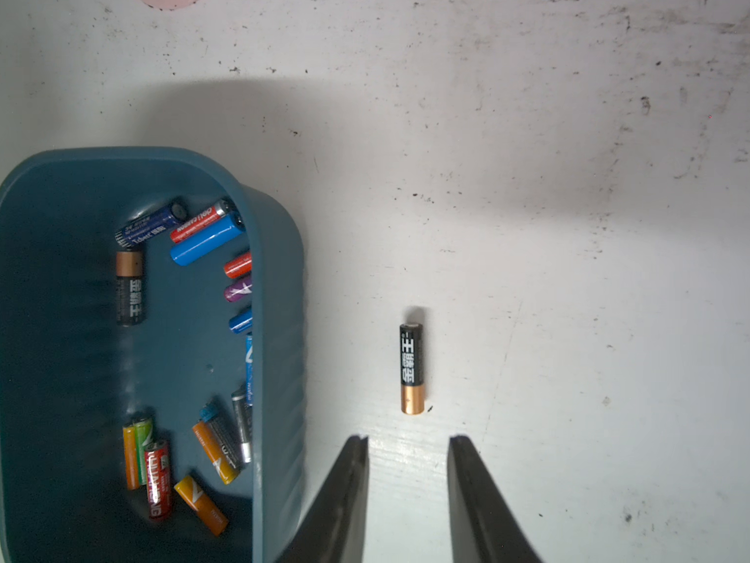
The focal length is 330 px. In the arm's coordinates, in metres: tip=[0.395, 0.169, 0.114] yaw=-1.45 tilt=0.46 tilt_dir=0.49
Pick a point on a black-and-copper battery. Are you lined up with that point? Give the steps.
Black-and-copper battery: at (410, 332)
Spot straight below the gripper: (433, 350)
Offset right in the picture ≈ -0.013 m
Offset up in the picture ≈ 0.013 m
Picture right, in the arm's axes = (cos(yaw), sin(yaw)) = (cos(-1.45), sin(-1.45)) = (0.121, -0.993)
Picture up, in the arm's axes = (-sin(yaw), cos(yaw)) = (0.993, 0.121)
Move = offset right × picture right + offset up × picture up = -0.013 × (0.121, -0.993) + 0.013 × (0.993, 0.121) = (0.011, 0.014) m
New position = tip + move = (0.395, 0.169) + (0.011, 0.014) = (0.406, 0.183) m
Length of the move = √(0.011² + 0.014²) = 0.018 m
Lined up (within 0.02 m)? 0.018 < 0.02, so yes
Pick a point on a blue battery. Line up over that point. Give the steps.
Blue battery: at (165, 217)
Spot straight below the gripper: (433, 350)
Offset right in the picture ≈ -0.171 m
Offset up in the picture ≈ 0.075 m
Picture right, in the arm's axes = (cos(yaw), sin(yaw)) = (cos(-1.45), sin(-1.45)) = (0.121, -0.993)
Picture up, in the arm's axes = (-sin(yaw), cos(yaw)) = (0.993, 0.121)
Move = offset right × picture right + offset up × picture up = -0.171 × (0.121, -0.993) + 0.075 × (0.993, 0.121) = (0.054, 0.179) m
New position = tip + move = (0.395, 0.169) + (0.054, 0.179) = (0.449, 0.348) m
Length of the move = √(0.054² + 0.179²) = 0.187 m
Lined up before moving (within 0.02 m)? 0.187 ≥ 0.02, so no
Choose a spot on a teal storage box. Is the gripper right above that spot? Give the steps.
Teal storage box: at (76, 371)
Spot straight below the gripper: (433, 350)
Offset right in the picture ≈ -0.226 m
Offset up in the picture ≈ -0.017 m
Picture right, in the arm's axes = (cos(yaw), sin(yaw)) = (cos(-1.45), sin(-1.45)) = (0.121, -0.993)
Picture up, in the arm's axes = (-sin(yaw), cos(yaw)) = (0.993, 0.121)
Move = offset right × picture right + offset up × picture up = -0.226 × (0.121, -0.993) + (-0.017) × (0.993, 0.121) = (-0.044, 0.222) m
New position = tip + move = (0.395, 0.169) + (-0.044, 0.222) = (0.351, 0.391) m
Length of the move = √((-0.044)² + 0.222²) = 0.226 m
Lined up (within 0.02 m)? 0.226 ≥ 0.02, so no
